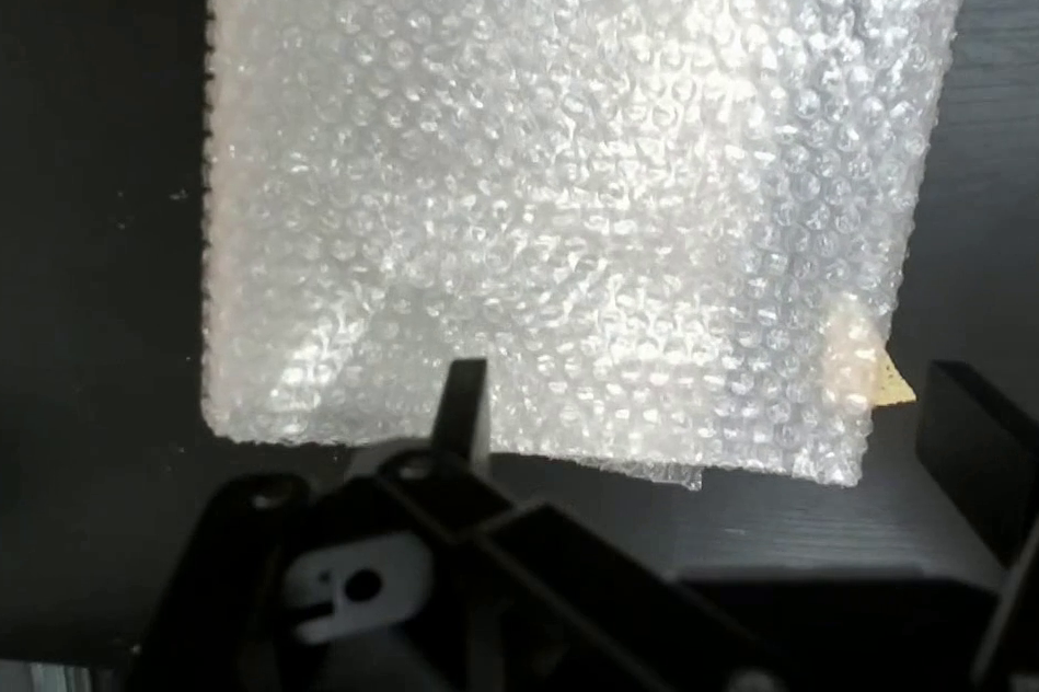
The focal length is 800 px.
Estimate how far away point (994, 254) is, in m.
0.329
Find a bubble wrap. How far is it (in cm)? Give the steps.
Pixel: (523, 177)
Edge pixels: (204, 152), (912, 227)
Span in pixels = √((912 - 204)² + (227 - 152)²) = 712 px
Real span ≈ 30.0 cm
Distance = focal length · real span / span in pixels = 800 · 30.0 / 712 = 33.7 cm
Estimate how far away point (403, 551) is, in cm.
11.2
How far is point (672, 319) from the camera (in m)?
0.344
